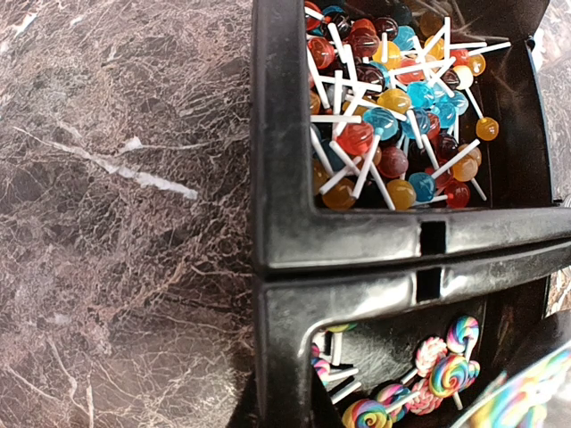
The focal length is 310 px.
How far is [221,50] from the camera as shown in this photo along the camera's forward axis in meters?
0.145

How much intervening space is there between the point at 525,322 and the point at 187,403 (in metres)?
0.195

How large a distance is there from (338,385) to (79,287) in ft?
0.452

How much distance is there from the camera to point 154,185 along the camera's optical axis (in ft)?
0.453

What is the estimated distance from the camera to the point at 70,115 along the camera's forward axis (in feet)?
0.423

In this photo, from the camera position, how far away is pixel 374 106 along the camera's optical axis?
0.403ft

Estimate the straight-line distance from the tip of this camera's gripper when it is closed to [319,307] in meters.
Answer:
0.056

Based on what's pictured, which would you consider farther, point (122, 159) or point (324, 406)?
point (122, 159)

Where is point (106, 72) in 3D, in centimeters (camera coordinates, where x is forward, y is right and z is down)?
(13.3, -9.0, -7.5)

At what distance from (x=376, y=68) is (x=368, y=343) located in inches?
5.13

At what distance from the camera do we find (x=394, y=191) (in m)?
0.127

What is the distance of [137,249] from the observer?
0.446ft

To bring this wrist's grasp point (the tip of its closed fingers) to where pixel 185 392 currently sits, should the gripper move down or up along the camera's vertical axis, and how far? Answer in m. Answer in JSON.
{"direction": "down", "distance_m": 0.040}

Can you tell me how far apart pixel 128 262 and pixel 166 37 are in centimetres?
11.9

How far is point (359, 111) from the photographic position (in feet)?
0.407

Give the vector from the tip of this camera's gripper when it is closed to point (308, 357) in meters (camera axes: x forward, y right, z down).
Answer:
(-0.040, 0.003, -0.028)

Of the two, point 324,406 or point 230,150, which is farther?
point 230,150

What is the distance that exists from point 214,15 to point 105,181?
10.8 cm

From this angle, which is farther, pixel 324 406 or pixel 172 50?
pixel 172 50

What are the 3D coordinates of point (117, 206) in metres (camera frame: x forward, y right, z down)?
(0.134, -0.077, -0.004)

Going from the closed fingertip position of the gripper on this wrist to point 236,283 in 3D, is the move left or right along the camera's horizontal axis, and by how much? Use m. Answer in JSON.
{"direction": "left", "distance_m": 0.022}

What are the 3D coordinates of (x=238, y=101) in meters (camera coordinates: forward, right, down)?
(0.146, -0.020, -0.057)

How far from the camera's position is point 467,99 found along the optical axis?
150 mm

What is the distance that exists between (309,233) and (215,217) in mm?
100

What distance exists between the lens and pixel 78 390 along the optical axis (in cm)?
12.6
